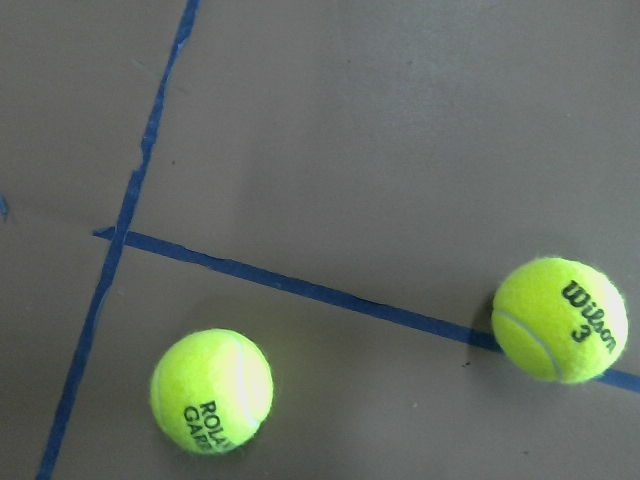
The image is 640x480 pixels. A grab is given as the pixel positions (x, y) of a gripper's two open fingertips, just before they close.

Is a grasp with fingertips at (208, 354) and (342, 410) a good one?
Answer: No

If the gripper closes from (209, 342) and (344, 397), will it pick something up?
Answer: No

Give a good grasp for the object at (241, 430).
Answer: [[165, 330], [265, 448]]

